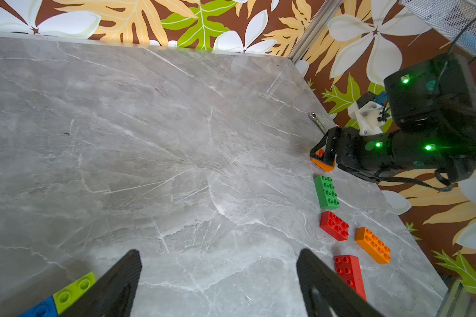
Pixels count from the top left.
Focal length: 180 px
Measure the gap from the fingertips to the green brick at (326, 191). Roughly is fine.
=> ~37 centimetres
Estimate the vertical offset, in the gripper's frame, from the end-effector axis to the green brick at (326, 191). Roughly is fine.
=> 14 centimetres down
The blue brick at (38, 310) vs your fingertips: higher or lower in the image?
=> lower
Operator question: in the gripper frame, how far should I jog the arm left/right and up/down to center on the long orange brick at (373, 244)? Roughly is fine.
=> 31 centimetres to the right and 22 centimetres down
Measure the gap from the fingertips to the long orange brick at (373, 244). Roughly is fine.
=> ~42 centimetres
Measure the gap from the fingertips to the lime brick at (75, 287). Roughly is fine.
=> ~17 centimetres
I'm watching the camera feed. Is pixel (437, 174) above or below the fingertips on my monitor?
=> above
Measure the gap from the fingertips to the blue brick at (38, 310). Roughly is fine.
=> ~19 centimetres
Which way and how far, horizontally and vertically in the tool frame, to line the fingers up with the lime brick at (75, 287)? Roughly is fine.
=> 14 centimetres to the left and 9 centimetres down
